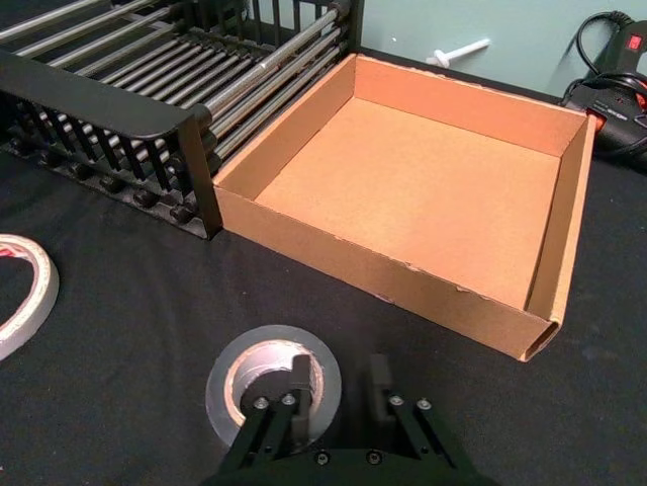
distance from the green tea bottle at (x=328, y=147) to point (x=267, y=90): not in this picture
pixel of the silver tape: (x=224, y=389)
